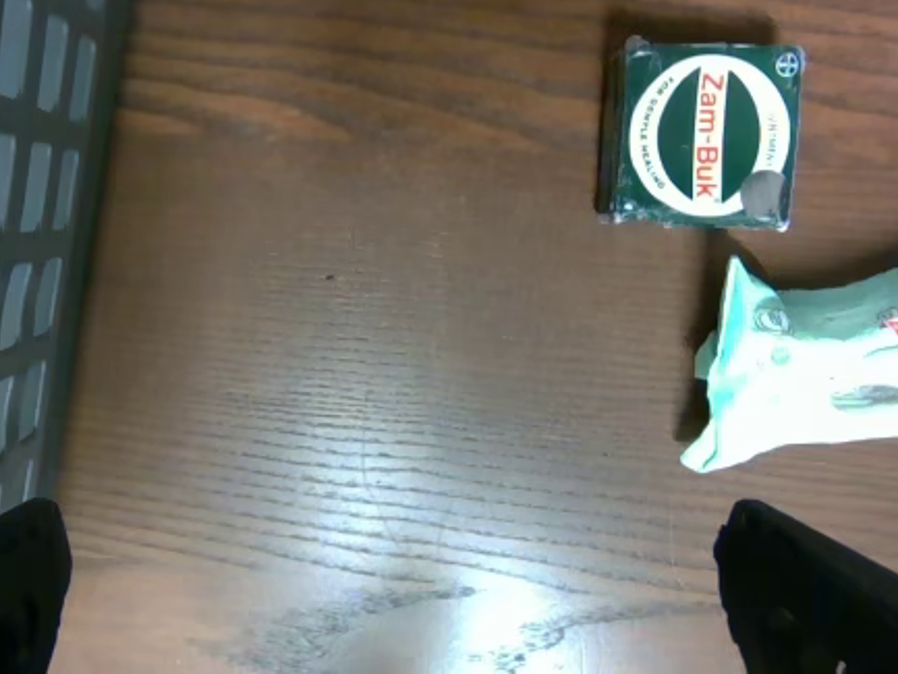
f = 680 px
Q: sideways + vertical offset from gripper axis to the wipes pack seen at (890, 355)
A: right by 17 cm, down by 4 cm
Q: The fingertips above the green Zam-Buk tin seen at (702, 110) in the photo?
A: no
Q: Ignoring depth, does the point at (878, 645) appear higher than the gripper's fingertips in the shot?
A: no
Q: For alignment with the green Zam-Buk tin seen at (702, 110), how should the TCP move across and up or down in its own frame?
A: right by 11 cm, up by 3 cm
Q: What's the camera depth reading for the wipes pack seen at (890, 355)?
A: ~22 cm
